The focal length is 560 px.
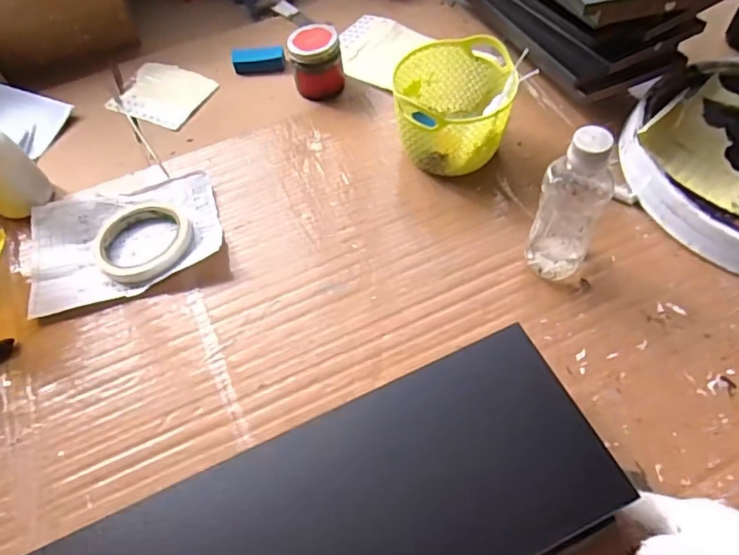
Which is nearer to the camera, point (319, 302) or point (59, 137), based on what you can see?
point (319, 302)

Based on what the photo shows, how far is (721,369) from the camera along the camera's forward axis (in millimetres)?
500

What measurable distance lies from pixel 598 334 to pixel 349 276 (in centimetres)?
24.4

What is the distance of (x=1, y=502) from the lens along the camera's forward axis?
18.74 inches

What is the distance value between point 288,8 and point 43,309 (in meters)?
0.56

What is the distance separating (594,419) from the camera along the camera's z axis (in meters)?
0.48

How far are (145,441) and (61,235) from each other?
25.8cm

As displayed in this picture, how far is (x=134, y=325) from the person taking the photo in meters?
0.55

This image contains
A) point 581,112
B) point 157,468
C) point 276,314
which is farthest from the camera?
point 581,112

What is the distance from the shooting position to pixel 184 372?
20.80 inches

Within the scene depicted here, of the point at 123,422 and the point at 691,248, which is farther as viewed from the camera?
the point at 691,248

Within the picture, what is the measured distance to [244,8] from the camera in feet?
2.94

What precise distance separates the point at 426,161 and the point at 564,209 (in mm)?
188

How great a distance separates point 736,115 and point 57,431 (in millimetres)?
780

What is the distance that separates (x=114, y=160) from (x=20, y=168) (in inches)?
3.98

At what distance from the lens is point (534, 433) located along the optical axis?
40.1cm

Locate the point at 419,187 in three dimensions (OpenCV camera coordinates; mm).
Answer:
(56, -101, 631)

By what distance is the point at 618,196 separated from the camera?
605mm

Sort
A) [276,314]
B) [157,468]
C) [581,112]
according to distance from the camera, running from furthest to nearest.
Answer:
[581,112], [276,314], [157,468]

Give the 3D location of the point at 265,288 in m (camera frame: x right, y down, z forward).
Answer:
(-0.105, 0.011, 0.572)

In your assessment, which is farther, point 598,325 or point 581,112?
point 581,112

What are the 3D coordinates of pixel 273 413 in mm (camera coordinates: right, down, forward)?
(-86, 122, 507)

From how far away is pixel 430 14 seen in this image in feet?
2.71
